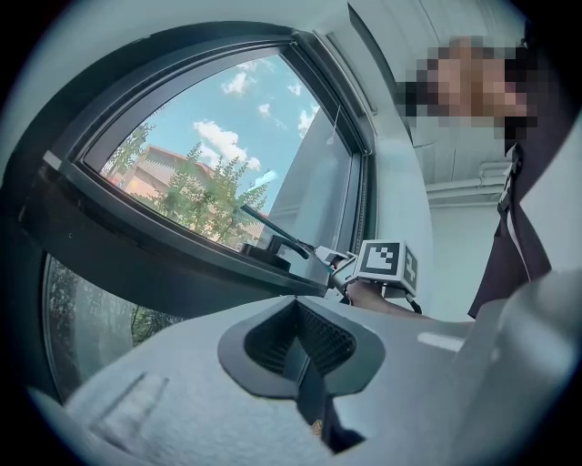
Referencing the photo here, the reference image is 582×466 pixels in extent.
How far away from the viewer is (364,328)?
2.34 inches

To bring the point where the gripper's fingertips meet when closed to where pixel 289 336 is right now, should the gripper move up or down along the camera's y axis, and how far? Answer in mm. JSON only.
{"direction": "down", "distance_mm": 28}

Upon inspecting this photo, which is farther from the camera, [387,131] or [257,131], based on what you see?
[387,131]

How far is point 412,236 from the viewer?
42.8cm

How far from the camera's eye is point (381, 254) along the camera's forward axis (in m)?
0.173

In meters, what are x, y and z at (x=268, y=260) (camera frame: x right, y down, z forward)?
(-0.043, 0.053, 0.235)

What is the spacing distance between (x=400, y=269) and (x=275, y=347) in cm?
16.3

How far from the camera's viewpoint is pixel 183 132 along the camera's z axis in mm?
205

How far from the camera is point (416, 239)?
0.412 m

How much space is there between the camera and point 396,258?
0.155 meters

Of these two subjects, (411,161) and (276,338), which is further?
(411,161)

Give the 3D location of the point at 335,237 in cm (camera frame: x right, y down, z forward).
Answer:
(17.6, 2.7, 56.3)

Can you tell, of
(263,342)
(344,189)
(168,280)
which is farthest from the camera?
(344,189)

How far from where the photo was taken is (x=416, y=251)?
39.7 cm

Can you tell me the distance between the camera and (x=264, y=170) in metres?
0.362

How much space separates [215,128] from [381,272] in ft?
1.409

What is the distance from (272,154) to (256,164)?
0.068m

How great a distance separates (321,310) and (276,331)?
3.3cm

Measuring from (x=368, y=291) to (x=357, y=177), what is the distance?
23.82 inches

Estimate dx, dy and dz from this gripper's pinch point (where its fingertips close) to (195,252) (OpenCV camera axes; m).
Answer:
(-0.117, -0.029, 0.024)

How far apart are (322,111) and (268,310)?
79.2 centimetres

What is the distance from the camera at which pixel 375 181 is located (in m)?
0.608

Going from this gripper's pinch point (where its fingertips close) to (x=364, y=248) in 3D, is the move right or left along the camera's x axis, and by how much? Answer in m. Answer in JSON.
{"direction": "right", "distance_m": 0.102}

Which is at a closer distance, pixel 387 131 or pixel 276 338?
pixel 276 338

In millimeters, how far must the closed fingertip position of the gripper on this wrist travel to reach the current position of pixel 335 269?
140

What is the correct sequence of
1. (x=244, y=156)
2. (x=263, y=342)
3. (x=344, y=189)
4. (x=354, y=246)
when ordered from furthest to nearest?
(x=344, y=189), (x=354, y=246), (x=244, y=156), (x=263, y=342)

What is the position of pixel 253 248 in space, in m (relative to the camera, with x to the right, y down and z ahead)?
(-0.067, 0.029, 0.222)
